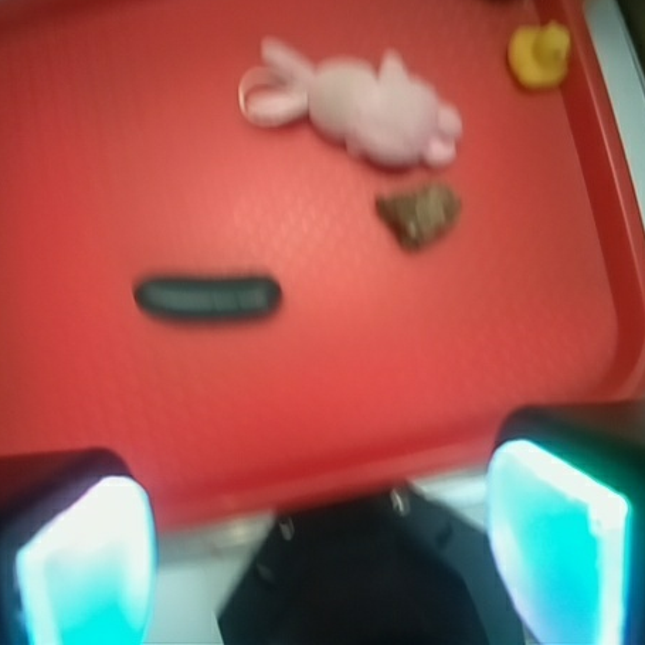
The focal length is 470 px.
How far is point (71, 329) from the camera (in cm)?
25.0
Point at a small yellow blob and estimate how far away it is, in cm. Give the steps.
Location: (537, 53)
Edges: (539, 26), (539, 88)
Size in pixels = 88 − 26 = 62 px
True size ≈ 3.4 cm
Depth = focal length × true size / size in pixels = 470 × 3.4 / 62 = 25.8 cm
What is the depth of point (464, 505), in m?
0.248
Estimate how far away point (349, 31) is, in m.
0.257
